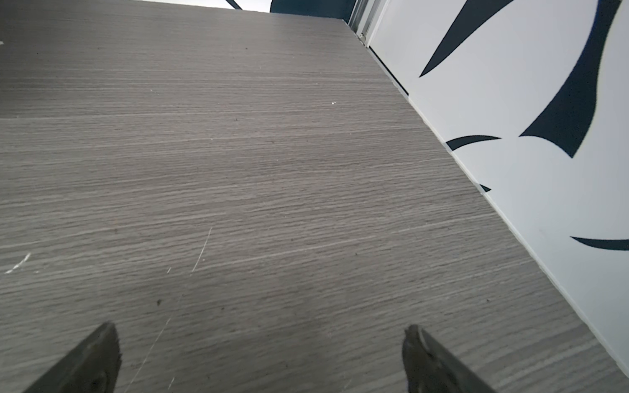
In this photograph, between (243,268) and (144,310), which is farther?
(243,268)

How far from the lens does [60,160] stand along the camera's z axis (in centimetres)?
16.1

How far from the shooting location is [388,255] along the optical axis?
0.202 metres

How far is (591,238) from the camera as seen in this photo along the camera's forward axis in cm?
27.7

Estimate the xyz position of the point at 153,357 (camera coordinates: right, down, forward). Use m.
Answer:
(-0.076, 0.070, 0.126)

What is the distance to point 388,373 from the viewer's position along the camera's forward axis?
6.20 inches

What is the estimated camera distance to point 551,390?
18.5cm

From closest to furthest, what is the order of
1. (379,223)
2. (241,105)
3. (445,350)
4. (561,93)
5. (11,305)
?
(445,350) < (11,305) < (379,223) < (241,105) < (561,93)

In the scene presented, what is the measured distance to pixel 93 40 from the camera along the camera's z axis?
0.245 meters

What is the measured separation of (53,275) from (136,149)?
9.0cm

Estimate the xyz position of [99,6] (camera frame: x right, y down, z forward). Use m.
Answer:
(-0.256, -0.212, 0.288)

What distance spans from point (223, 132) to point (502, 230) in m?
0.239

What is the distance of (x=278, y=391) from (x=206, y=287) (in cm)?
5.9

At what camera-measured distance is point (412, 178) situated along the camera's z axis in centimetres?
25.9

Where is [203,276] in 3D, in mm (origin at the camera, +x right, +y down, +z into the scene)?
(-63, 42, 152)

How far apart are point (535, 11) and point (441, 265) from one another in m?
0.249

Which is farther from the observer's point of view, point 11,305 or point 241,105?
point 241,105

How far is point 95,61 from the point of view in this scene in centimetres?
22.6

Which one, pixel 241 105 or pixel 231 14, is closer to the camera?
pixel 241 105

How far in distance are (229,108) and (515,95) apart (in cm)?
28.8

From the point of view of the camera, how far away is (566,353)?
20.4cm

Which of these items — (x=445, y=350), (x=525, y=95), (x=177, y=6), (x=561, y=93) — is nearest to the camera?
(x=445, y=350)

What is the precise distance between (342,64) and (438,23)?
133 millimetres
